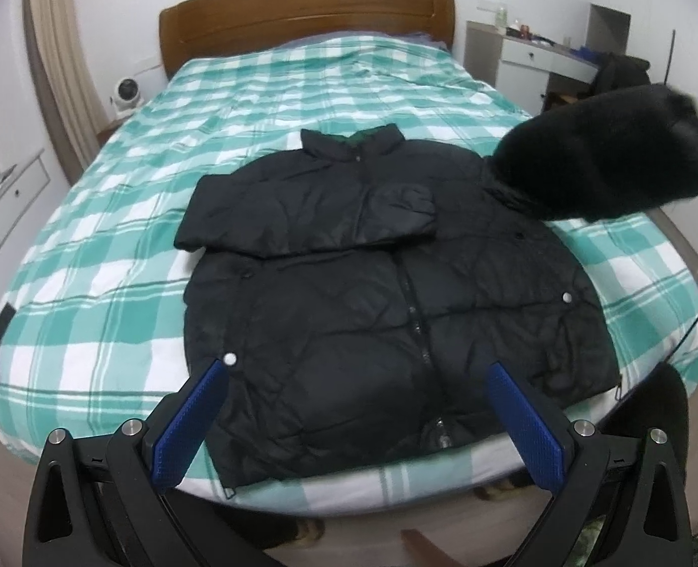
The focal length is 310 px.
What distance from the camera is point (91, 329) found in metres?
0.332

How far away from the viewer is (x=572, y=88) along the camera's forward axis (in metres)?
1.489

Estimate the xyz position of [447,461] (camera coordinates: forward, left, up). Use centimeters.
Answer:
(25.7, -9.6, -17.5)

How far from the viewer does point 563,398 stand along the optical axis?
0.252m

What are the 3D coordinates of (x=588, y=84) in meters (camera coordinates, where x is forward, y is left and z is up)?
(1.319, -1.670, 1.377)

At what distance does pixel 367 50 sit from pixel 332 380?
156.1cm

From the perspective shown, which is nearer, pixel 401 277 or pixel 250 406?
pixel 250 406

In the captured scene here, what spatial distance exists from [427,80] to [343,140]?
782mm

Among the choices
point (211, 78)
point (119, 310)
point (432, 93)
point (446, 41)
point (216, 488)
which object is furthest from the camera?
point (446, 41)

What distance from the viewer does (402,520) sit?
59.5 cm

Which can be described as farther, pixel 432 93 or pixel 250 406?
pixel 432 93

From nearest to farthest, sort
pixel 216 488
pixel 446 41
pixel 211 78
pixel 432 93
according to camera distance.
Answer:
pixel 216 488 → pixel 432 93 → pixel 211 78 → pixel 446 41

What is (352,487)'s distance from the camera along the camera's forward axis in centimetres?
25.5

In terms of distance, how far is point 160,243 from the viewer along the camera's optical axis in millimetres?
441

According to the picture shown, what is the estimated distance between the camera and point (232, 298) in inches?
13.14

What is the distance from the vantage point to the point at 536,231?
381 millimetres

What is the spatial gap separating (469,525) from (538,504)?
0.212 metres

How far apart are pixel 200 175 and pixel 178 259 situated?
0.253 meters

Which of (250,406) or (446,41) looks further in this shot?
(446,41)

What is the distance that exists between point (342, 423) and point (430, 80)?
128.8cm

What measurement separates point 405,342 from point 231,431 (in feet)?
0.604

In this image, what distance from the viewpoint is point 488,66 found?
142.9 centimetres

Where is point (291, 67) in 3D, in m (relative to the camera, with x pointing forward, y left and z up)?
(1.206, 0.282, 1.032)
